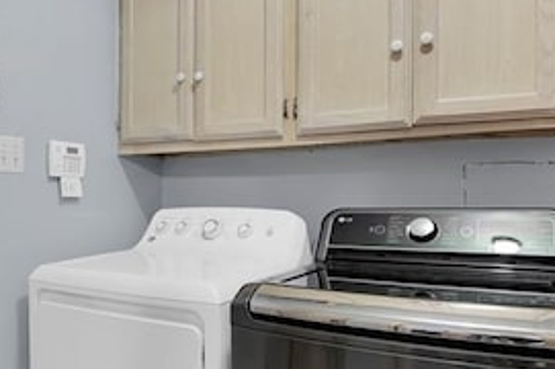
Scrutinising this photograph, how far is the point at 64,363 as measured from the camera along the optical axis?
1.53m

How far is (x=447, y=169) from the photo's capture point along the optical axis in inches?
77.5

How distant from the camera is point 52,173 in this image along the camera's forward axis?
1.79 metres

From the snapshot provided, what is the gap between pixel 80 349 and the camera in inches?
58.7

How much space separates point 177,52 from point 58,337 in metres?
1.08

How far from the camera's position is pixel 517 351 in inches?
44.7

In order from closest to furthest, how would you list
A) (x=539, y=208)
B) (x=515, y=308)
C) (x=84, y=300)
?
(x=515, y=308)
(x=84, y=300)
(x=539, y=208)

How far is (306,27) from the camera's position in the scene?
182 cm

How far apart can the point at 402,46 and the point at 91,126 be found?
1085 millimetres

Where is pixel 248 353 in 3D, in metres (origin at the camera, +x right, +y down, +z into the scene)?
(-0.08, 0.40, 1.33)

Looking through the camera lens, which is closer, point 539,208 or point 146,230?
point 539,208

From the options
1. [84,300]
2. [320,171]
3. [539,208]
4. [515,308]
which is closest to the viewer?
[515,308]

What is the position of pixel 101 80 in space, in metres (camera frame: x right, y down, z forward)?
(-0.68, -0.40, 2.04)

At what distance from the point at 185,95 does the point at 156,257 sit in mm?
602

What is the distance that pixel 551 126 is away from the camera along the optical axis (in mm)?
1622

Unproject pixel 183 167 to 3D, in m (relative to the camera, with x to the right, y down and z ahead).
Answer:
(-0.41, -0.07, 2.36)

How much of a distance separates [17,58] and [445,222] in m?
1.39

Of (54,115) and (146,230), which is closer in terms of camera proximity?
(54,115)

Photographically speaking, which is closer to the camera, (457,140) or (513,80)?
(513,80)

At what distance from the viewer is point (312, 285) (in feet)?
4.90

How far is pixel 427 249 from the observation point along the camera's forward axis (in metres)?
1.70

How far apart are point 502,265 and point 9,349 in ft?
4.80

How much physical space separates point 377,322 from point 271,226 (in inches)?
26.9
